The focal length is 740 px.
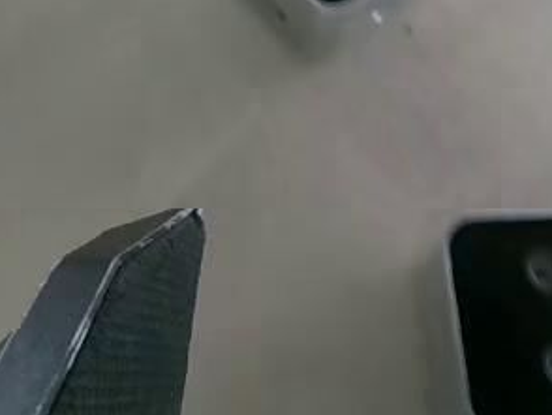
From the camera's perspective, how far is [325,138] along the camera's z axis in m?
0.167

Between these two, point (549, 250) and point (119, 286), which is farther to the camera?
point (549, 250)

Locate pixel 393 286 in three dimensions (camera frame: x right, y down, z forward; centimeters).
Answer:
(2.4, 1.6, 15.3)

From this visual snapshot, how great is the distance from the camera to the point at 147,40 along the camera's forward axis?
171mm

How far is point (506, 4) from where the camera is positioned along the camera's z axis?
0.600ft

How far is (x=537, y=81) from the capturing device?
176mm

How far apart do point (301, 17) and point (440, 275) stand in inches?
2.54

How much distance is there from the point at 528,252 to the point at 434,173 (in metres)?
0.031

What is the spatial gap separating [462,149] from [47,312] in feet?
0.388

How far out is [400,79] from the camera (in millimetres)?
174

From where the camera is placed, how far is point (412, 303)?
15.1cm

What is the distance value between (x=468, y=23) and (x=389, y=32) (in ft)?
0.068

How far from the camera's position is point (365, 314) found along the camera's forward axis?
14.9 cm

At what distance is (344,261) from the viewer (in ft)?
0.508

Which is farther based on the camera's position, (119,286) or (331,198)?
(331,198)

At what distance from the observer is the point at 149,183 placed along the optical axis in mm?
158

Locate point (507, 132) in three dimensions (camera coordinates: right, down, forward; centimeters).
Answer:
(5.5, -1.8, 17.0)

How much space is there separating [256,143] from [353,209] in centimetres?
2.6

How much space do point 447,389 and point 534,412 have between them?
0.75 inches

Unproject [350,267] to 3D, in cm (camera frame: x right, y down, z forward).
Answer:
(1.6, 1.2, 15.4)

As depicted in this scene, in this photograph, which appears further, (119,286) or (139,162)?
(139,162)
